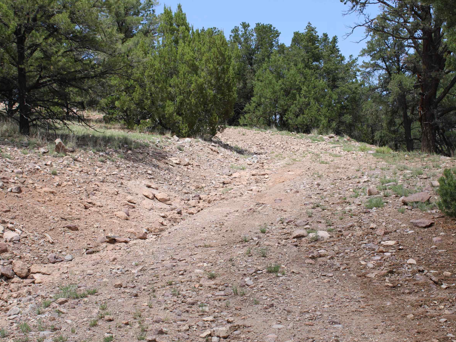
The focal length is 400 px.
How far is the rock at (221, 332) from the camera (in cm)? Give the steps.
Edge pixels: (212, 333), (229, 333)
Physical span ≈ 17.2 cm
Apparent span = 229 − 212 = 17 px
Distance = focal length × physical span / apparent span = 400 × 17.2 / 17 = 404.7 cm
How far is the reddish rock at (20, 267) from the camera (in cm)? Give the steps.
Edge pixels: (20, 261), (20, 277)
Physical span ≈ 21.8 cm
Apparent span = 277 − 261 = 16 px
Distance = focal length × physical span / apparent span = 400 × 21.8 / 16 = 545.0 cm
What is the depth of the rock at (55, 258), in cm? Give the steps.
Edge pixels: (48, 254), (62, 261)
Physical span ≈ 22.0 cm
Apparent span = √((62 − 48)² + (261 − 254)²) = 16 px
Distance = focal length × physical span / apparent span = 400 × 22.0 / 16 = 550.0 cm
